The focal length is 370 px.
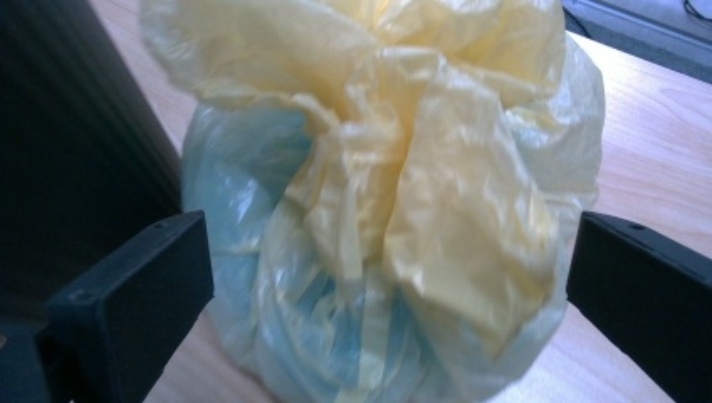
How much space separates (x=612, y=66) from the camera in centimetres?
31.3

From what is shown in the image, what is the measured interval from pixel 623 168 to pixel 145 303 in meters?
0.31

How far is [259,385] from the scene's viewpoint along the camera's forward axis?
197 millimetres

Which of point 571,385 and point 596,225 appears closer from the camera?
point 596,225

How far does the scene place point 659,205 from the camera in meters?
0.25

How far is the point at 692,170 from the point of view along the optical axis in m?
0.27

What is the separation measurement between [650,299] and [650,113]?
0.30 metres

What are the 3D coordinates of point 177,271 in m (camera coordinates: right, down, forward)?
(-0.035, 0.014, 0.072)

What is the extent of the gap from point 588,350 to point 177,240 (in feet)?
0.77

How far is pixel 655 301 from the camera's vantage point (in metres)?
0.06

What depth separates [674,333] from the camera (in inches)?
2.42

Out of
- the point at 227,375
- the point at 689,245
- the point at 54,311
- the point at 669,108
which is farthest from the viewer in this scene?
the point at 669,108

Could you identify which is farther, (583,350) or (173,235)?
(583,350)

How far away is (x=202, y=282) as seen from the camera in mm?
81

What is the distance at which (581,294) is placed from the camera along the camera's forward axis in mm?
81

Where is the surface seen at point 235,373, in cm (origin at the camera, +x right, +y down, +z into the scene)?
(-6.5, 9.5, 19.9)

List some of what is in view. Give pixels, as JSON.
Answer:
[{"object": "bag", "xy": [395, 209]}]

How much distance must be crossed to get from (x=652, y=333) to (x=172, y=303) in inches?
3.51
